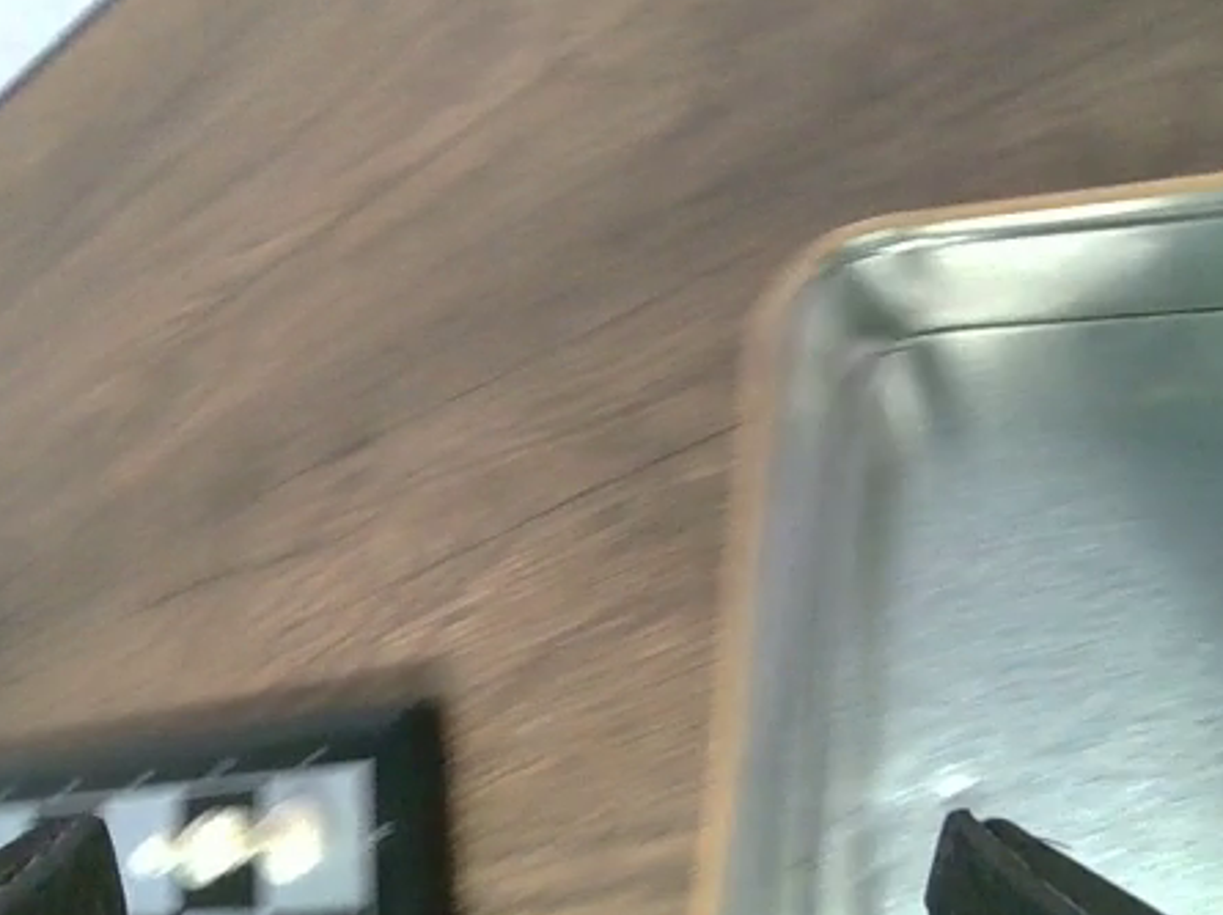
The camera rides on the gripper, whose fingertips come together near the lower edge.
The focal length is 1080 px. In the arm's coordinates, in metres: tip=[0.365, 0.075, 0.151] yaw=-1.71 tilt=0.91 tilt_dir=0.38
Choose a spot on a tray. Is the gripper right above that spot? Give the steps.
Tray: at (1062, 669)
Where the gripper would land: (901, 867)
Offset right in the picture ≈ 0.032 m
Offset up in the picture ≈ 0.035 m
Picture right, in the arm's axes = (cos(yaw), sin(yaw)) = (cos(-1.71), sin(-1.71)) = (-0.139, -0.990)
Picture up, in the arm's axes = (-sin(yaw), cos(yaw)) = (0.990, -0.139)
Move = offset right * picture right + offset up * picture up = 0.032 * (-0.139, -0.990) + 0.035 * (0.990, -0.139) = (0.030, -0.037) m
Goal = tip + move = (0.365, 0.075) + (0.030, -0.037) = (0.395, 0.038) m
Distance to move = sqrt(0.030^2 + (-0.037)^2) = 0.048 m
Lined up (within 0.02 m)? 0.048 >= 0.02, so no
